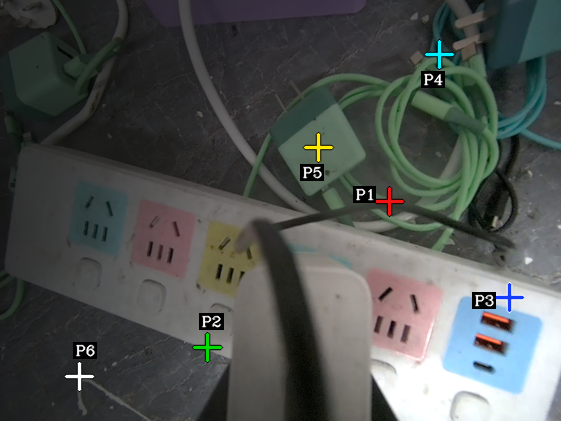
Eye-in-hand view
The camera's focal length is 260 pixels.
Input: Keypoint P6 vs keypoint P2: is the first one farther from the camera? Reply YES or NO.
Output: YES
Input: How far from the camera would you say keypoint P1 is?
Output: Keypoint P1 sits 6.3 inches from the camera.
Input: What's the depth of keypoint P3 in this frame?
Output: The distance between the lens and keypoint P3 is 4.3 inches.
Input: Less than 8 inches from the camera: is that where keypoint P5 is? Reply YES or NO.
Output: YES
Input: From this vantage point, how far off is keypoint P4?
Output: Keypoint P4 lies at roughly 6.4 inches from the camera.
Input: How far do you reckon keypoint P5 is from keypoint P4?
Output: The segment joining keypoint P5 and keypoint P4 has a length of 4.1 inches.
